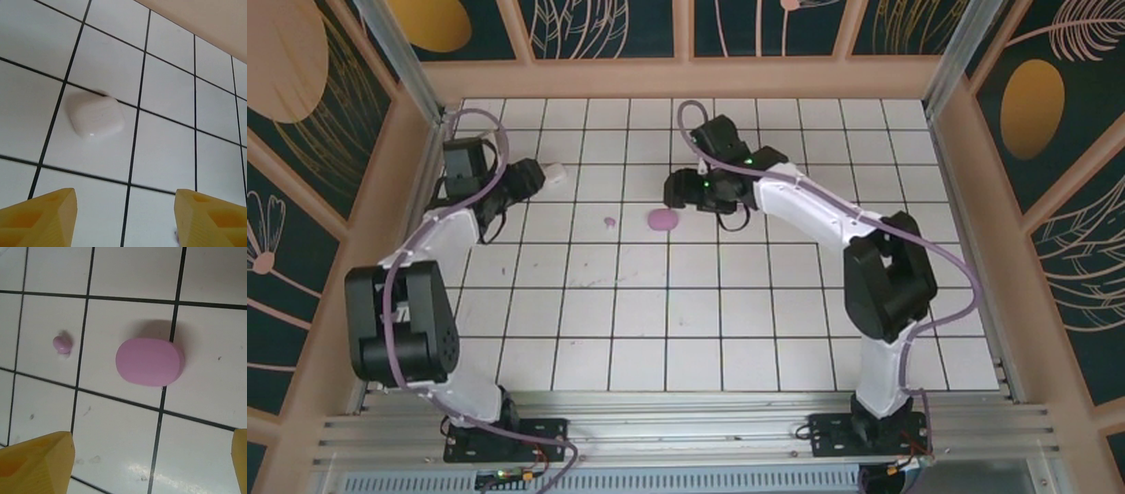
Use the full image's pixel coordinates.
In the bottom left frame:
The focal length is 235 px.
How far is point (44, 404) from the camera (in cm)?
27.6
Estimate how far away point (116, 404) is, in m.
0.237
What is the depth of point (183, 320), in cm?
20.9
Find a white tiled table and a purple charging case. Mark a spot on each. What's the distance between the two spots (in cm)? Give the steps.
White tiled table: pixel (242, 317), depth ~ 19.0 cm
Purple charging case: pixel (150, 361), depth ~ 19.6 cm
Difference in the image plane ~ 8.3 cm
Depth difference = 19.6 - 19.0 = 0.6 cm
Distance = sqrt(difference in the image plane**2 + depth difference**2) = sqrt(8.3**2 + 0.6**2) = 8.3 cm
